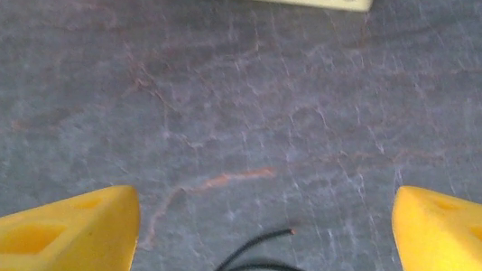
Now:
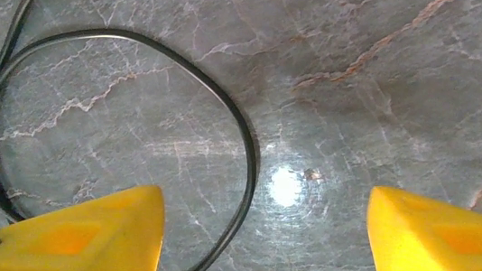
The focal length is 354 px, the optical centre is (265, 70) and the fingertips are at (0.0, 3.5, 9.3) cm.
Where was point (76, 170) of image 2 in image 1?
out of view
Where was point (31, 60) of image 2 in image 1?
out of view
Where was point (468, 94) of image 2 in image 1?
out of view
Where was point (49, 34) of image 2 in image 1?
[261, 262]
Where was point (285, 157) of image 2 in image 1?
out of view
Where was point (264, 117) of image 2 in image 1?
out of view
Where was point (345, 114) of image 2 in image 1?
out of view
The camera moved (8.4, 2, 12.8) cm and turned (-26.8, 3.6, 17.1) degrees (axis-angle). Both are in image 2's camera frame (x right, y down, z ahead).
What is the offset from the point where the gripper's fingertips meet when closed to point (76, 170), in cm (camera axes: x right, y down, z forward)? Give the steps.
Same point in image 1: out of view, so can't triangulate
Depth by eye ≈ 14.4 cm
Right of the camera = (x − centre x) × depth / focal length = (76 − 265) × 14.4 / 354 = -7.7 cm
Down from the camera = (y − centre y) × depth / focal length = (170 − 70) × 14.4 / 354 = 4.1 cm
From the fingertips = (right, down, depth) − fingertips = (-7.7, 4.1, 14.4) − (0.0, 3.5, 9.3) = (-7.7, 0.6, 5.1) cm
Between the fingers? no
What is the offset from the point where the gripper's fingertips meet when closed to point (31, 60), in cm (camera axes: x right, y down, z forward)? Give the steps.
Same point in image 1: out of view, so can't triangulate
Depth by eye ≈ 13.7 cm
Right of the camera = (x − centre x) × depth / focal length = (31 − 265) × 13.7 / 354 = -9.1 cm
Down from the camera = (y − centre y) × depth / focal length = (60 − 70) × 13.7 / 354 = -0.4 cm
From the fingertips = (right, down, depth) − fingertips = (-9.1, -0.4, 13.7) − (0.0, 3.5, 9.3) = (-9.1, -3.9, 4.4) cm
Between the fingers? no
